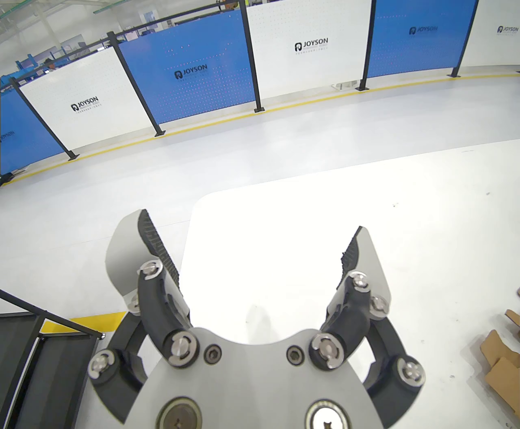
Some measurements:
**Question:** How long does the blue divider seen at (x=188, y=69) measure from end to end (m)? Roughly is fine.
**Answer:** approx. 1.4 m

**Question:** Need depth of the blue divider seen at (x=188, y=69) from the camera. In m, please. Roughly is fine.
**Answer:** approx. 2.2 m

